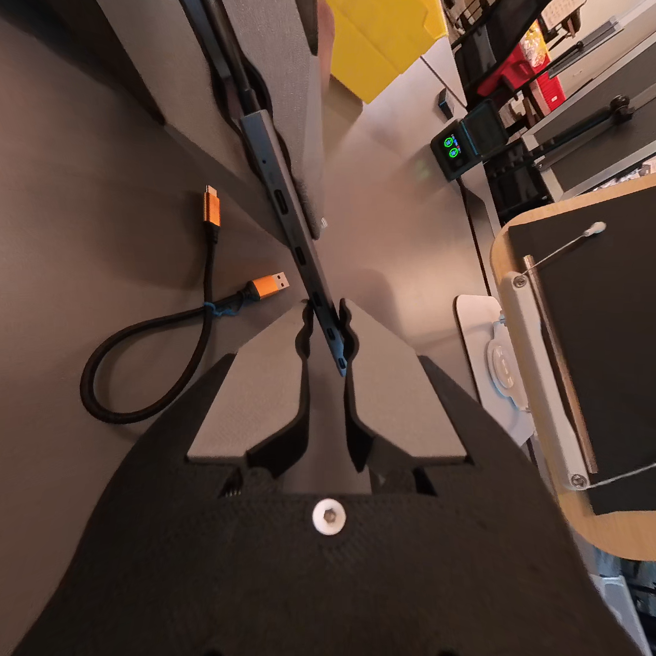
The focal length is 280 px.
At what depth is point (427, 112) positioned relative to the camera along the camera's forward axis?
49.8cm

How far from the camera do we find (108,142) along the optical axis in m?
0.157

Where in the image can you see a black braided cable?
(117, 408)

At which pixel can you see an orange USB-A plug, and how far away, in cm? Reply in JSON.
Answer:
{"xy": [268, 284], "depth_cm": 19.2}

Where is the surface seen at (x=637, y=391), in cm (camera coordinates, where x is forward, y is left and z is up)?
(25.1, -28.2, -5.8)

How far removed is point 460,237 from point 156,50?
45.7cm

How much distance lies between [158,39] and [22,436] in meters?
0.158

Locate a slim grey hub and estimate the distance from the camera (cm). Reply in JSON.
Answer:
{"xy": [284, 209], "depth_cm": 10.9}

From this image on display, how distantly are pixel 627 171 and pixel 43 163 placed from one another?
89.1 centimetres

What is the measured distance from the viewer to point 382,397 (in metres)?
0.079

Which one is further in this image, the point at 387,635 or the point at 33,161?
the point at 33,161

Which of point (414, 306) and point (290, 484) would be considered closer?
point (290, 484)

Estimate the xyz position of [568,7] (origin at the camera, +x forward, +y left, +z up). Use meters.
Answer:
(2.863, -2.504, 3.332)

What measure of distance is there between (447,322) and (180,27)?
0.346m

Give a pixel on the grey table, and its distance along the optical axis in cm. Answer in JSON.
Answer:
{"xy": [71, 141], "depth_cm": 14.6}

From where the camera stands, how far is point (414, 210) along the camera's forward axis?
0.374m

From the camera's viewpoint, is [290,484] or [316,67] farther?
[290,484]

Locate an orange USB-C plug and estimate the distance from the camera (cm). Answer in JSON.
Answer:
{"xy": [212, 209], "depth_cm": 17.8}

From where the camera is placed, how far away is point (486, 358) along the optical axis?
0.394 metres

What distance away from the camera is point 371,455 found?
71 millimetres

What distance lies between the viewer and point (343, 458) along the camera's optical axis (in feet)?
0.676

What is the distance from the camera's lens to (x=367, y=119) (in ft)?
1.154
